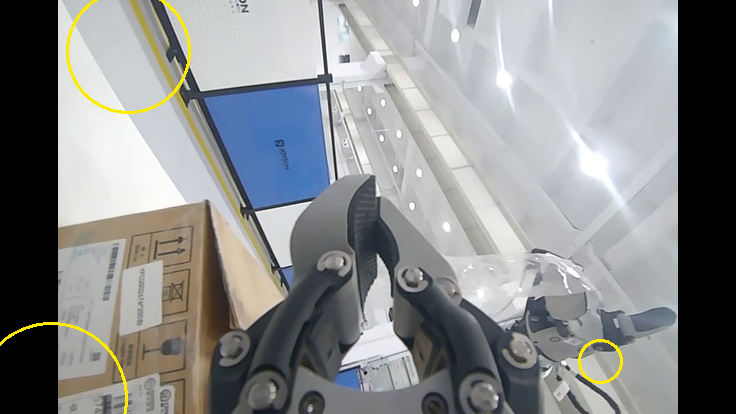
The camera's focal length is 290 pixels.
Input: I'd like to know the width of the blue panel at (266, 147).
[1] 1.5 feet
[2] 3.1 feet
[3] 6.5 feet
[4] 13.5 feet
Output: [2]
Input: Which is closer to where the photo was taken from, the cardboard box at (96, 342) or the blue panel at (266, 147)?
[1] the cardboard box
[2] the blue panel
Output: [1]
